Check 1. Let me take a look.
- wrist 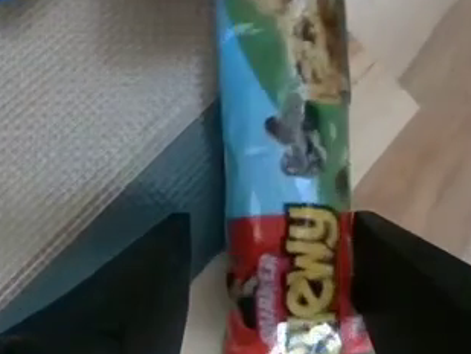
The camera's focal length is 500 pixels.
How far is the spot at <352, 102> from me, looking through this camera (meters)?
0.132m
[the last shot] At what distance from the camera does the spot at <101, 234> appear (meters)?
0.110m
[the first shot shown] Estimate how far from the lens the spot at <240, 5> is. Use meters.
0.104m
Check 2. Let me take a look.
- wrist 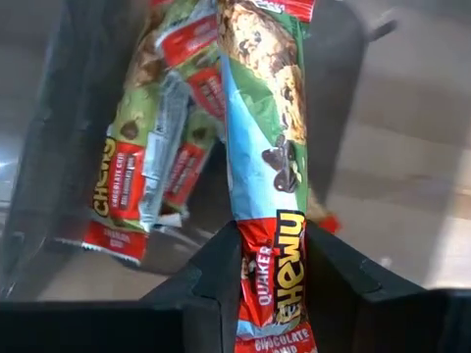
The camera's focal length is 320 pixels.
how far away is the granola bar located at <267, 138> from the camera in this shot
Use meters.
0.092m
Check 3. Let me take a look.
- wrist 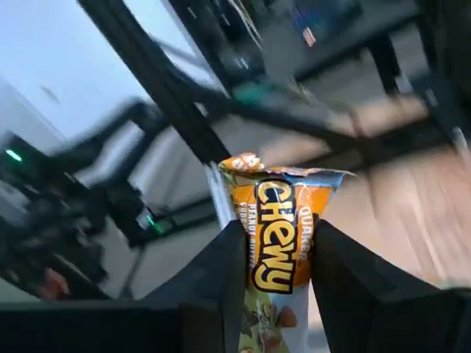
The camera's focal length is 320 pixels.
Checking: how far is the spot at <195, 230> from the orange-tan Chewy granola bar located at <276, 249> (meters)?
0.551m
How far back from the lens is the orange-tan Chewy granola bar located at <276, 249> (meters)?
0.091m
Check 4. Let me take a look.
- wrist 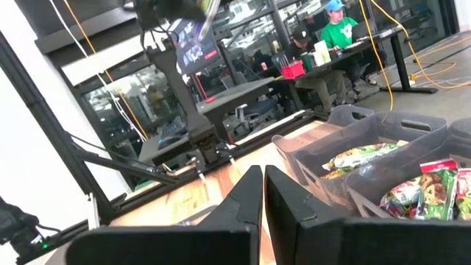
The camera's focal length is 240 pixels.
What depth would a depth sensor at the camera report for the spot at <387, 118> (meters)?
0.439m
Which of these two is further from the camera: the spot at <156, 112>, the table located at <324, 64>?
The spot at <156, 112>
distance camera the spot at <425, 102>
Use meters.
2.573m
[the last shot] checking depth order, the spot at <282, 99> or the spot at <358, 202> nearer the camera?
The spot at <358, 202>
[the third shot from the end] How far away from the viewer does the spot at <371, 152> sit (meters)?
0.191m
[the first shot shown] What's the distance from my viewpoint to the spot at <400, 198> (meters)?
0.133m
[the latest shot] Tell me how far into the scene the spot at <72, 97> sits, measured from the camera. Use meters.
3.397m
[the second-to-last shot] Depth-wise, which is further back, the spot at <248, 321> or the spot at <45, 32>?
The spot at <45, 32>
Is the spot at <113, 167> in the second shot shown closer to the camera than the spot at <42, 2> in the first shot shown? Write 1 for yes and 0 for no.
0
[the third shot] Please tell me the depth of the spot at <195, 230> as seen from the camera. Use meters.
0.628m
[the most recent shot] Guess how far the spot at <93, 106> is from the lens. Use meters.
3.459m
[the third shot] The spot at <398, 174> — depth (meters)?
0.440m
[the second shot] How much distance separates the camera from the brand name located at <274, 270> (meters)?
0.090m
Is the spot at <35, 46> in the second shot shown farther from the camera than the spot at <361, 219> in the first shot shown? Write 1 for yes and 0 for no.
1
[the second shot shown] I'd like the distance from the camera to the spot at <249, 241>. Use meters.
0.091m
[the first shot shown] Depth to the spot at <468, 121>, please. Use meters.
0.142m
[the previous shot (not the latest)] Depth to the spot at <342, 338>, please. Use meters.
0.072m
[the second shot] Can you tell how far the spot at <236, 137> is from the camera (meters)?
0.094m
